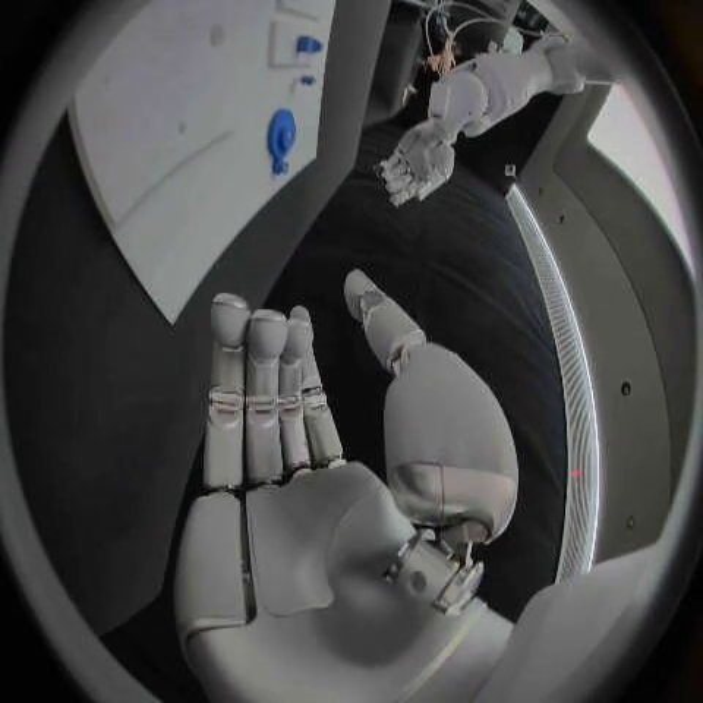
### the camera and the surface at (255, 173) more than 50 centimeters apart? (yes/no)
no

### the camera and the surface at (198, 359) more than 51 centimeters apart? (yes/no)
no

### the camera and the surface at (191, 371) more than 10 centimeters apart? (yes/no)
yes

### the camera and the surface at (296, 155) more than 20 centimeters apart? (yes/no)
yes

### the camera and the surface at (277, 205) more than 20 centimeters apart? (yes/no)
yes

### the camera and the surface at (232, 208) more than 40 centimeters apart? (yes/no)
no

